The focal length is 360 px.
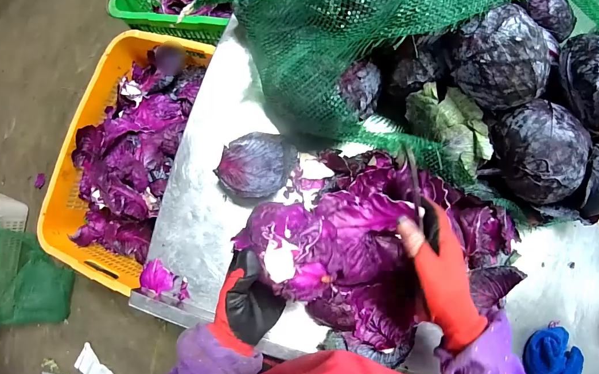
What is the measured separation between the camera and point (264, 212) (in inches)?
14.10

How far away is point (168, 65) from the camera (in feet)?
2.568

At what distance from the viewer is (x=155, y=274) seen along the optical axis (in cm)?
46.3

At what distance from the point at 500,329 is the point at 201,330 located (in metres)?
0.318

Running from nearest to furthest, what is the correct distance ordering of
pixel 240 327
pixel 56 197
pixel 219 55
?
pixel 240 327 < pixel 219 55 < pixel 56 197

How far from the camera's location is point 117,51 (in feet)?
2.479

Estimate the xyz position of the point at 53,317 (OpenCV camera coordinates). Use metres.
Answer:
(-0.978, 0.471, 1.080)

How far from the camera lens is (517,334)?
1.508 feet

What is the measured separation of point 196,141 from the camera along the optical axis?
499 mm

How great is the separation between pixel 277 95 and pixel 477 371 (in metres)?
0.382

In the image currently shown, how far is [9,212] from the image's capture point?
104.8 centimetres

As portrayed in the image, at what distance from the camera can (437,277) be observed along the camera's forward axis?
1.051 feet

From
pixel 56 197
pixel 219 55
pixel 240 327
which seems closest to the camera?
pixel 240 327

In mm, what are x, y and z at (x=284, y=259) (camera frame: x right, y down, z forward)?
(-14, 68, 325)

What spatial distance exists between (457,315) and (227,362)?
0.237 meters

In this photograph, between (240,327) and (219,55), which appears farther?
(219,55)

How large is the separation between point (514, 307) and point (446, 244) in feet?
0.861

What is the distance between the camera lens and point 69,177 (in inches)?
28.91

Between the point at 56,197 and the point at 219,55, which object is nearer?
the point at 219,55

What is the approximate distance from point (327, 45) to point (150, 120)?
1.815 feet

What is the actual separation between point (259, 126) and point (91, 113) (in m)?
0.528

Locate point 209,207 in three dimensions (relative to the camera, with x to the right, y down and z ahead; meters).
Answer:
(-0.127, 0.028, 0.493)
